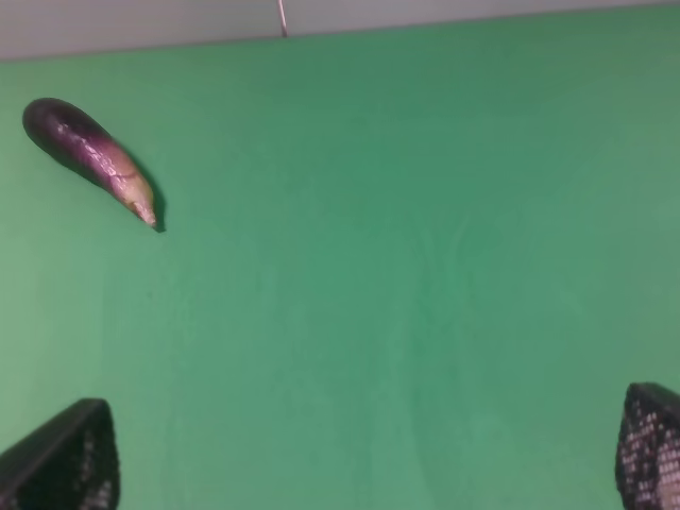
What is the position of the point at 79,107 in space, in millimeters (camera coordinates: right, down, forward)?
(-232, -135, 580)

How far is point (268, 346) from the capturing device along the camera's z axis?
41.6cm

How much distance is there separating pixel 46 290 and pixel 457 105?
0.359 metres

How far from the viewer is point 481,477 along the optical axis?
0.355m

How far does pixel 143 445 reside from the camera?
0.380 m

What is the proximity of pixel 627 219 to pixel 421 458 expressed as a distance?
235 millimetres

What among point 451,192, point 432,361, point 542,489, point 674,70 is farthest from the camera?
point 674,70

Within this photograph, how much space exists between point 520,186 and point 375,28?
242 mm

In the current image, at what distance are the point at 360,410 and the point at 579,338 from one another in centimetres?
14.6

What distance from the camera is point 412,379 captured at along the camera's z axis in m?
0.394

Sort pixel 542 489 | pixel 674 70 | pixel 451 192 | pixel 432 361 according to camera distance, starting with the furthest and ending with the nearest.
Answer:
1. pixel 674 70
2. pixel 451 192
3. pixel 432 361
4. pixel 542 489

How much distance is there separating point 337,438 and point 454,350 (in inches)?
3.65

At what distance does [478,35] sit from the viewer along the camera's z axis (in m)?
0.612

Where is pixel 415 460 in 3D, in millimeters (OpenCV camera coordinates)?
(44, 114, 364)

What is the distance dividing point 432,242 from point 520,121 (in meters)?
0.151

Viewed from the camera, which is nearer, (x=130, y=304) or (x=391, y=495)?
(x=391, y=495)

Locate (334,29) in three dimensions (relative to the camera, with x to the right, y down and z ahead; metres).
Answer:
(-0.003, -0.224, 0.627)

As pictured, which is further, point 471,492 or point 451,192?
point 451,192

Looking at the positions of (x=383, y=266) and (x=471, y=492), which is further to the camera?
(x=383, y=266)

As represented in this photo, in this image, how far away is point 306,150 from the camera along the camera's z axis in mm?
531

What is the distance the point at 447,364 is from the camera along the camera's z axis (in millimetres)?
399

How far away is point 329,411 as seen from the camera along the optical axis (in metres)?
0.385

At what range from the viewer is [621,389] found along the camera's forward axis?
38.2 centimetres
